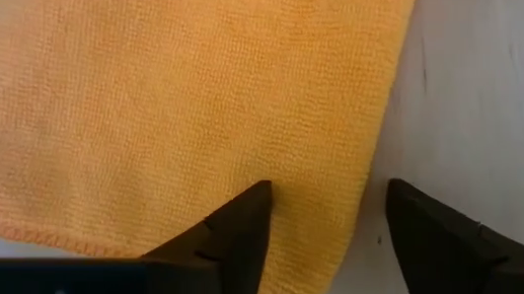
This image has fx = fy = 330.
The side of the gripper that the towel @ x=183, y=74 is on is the left.
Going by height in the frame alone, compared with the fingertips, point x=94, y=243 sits lower.
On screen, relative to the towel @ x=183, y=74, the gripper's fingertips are lower.
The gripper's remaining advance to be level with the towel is 1.0 centimeters.
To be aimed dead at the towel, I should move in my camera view up.
